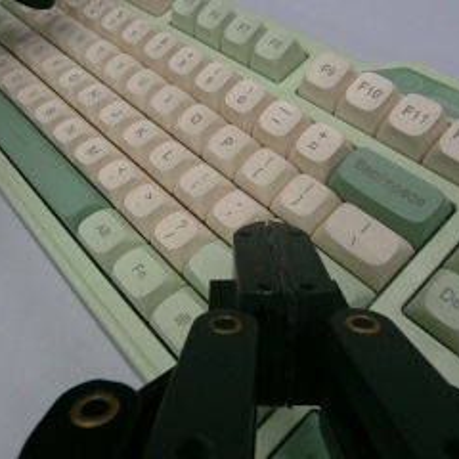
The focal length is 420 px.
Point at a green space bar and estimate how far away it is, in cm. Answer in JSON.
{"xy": [64, 188], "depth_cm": 16.5}
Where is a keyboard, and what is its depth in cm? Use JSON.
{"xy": [161, 121], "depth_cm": 17.6}
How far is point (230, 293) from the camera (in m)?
0.090
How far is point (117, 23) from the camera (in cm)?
20.9
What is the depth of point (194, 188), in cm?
15.1
